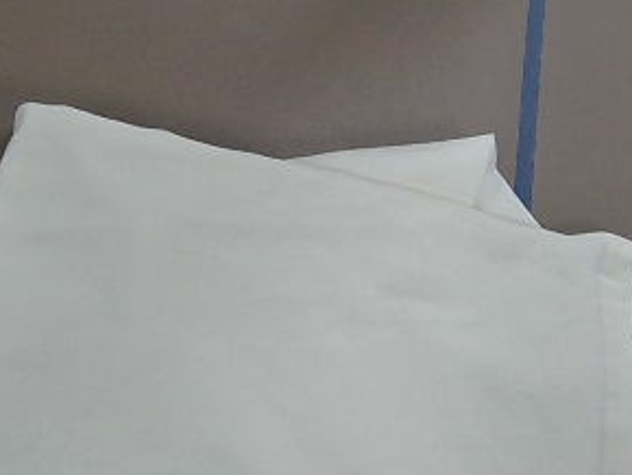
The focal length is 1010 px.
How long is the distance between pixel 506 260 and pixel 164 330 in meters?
0.168

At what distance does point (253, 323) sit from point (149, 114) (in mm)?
94

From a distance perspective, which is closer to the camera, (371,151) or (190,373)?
(190,373)

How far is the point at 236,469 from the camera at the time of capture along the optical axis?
382 millimetres

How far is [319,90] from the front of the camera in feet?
1.460

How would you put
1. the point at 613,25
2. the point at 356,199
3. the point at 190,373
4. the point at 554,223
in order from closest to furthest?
1. the point at 190,373
2. the point at 356,199
3. the point at 554,223
4. the point at 613,25

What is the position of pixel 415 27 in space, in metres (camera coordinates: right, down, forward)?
(0.047, -0.100, 0.479)

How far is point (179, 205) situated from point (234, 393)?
0.076 m

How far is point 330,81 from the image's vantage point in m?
0.449

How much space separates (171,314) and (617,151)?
25.6cm

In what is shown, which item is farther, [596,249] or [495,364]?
[596,249]

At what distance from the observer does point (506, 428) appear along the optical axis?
44.1 cm

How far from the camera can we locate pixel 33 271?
36.6 centimetres

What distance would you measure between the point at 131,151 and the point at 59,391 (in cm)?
9.7

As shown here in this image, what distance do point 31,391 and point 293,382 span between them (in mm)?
102

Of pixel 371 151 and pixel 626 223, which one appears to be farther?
pixel 626 223

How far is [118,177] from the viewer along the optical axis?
1.279 ft

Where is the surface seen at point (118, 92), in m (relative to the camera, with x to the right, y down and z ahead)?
(-0.079, -0.058, 0.402)

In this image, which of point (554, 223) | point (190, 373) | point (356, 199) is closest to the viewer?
point (190, 373)

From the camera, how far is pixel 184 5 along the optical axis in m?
0.425

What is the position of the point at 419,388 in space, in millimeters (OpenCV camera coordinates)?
(43, 62, 427)

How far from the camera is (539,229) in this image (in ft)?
1.576

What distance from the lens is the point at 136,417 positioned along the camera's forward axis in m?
0.370
